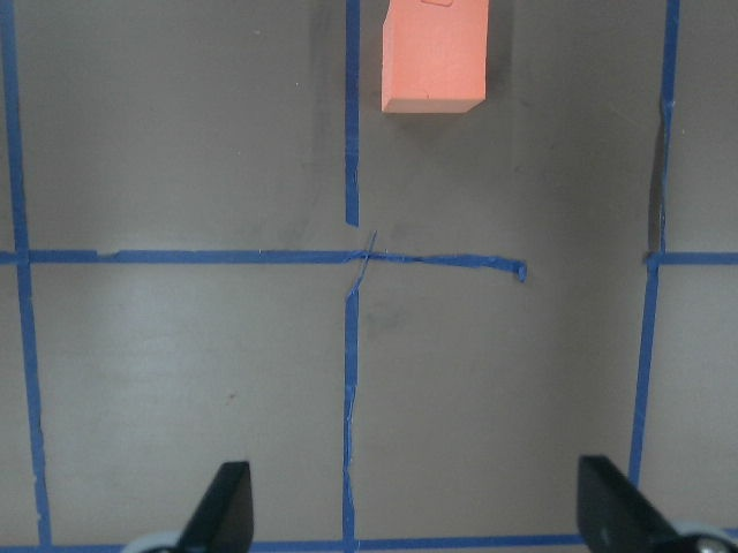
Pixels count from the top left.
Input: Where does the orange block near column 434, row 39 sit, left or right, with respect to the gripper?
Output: right
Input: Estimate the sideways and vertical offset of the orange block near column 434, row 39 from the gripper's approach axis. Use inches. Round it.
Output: 1 in right, then 7 in up
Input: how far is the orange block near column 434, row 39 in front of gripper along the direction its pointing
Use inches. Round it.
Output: ~7 in
